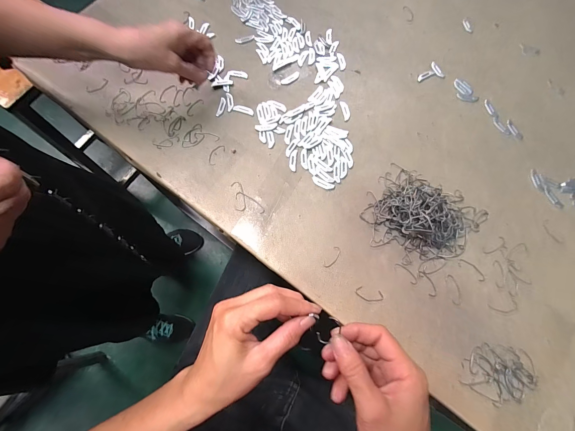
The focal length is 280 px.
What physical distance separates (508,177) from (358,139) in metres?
0.231

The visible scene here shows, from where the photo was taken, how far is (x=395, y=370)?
219 millimetres

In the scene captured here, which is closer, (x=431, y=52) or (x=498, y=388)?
(x=498, y=388)

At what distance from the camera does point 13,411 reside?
0.947 m

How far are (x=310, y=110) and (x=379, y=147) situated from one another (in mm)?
125

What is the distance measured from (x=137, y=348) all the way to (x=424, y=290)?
1148mm

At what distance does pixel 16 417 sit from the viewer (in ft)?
3.132

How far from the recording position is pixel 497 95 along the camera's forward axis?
18.63 inches

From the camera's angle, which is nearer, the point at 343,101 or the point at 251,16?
the point at 343,101

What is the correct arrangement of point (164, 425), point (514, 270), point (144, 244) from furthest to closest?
point (144, 244) > point (514, 270) > point (164, 425)

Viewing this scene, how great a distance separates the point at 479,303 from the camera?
0.370 metres

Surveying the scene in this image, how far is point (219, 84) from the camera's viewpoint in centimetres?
47.6

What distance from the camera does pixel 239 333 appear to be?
0.228 m

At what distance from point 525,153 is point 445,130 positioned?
0.124 metres

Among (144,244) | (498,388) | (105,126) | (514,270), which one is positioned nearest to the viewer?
(498,388)

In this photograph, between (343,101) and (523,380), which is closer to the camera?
(523,380)

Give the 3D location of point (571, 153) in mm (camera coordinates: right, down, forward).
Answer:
(440, -96, 438)

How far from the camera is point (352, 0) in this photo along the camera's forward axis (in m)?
0.535

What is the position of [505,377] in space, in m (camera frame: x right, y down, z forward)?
(0.263, 0.196, 0.341)

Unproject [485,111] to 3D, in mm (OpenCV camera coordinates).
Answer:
(322, -170, 460)

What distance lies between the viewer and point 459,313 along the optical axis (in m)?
0.367

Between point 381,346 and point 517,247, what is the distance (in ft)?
0.981

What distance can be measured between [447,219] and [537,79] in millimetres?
328
